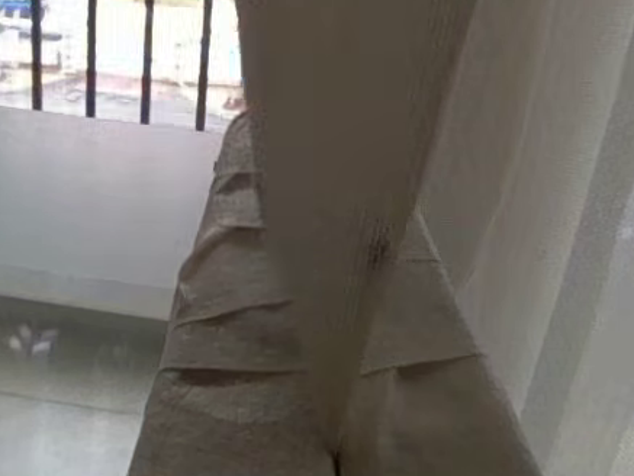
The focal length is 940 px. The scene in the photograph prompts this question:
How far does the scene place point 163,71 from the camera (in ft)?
6.607

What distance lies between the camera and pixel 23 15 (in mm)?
1957

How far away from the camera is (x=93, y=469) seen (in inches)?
72.86

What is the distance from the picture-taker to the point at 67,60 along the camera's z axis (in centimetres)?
200.5
